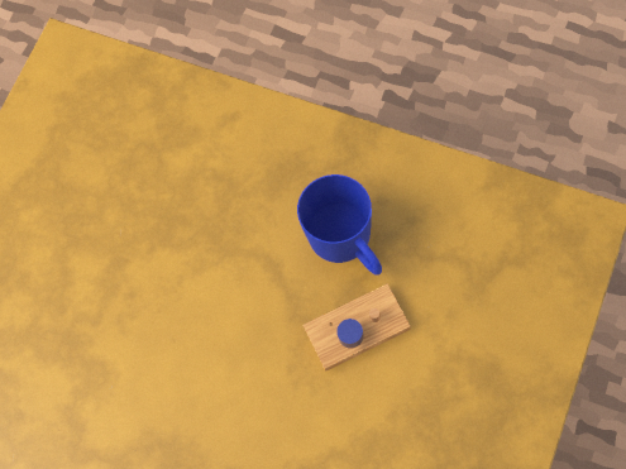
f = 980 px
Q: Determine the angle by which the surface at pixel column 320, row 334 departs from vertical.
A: 90°.
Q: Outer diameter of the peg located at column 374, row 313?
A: 0.012 metres.
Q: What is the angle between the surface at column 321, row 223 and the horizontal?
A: 0°.
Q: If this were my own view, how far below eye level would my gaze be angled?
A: 68°.
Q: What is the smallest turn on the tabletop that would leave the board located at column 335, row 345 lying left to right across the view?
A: 25°.
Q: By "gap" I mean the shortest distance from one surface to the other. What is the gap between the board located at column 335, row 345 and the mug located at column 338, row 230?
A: 0.017 metres.
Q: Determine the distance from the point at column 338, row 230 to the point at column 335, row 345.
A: 0.145 metres.
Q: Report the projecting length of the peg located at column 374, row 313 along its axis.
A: 0.018 metres.
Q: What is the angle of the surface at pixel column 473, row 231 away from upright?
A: 90°.
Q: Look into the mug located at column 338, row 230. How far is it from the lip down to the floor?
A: 0.071 metres.
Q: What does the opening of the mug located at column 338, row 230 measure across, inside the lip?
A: 0.081 metres.
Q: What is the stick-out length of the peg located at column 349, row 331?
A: 0.021 metres.
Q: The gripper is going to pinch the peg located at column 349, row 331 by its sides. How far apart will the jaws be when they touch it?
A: 0.030 metres.
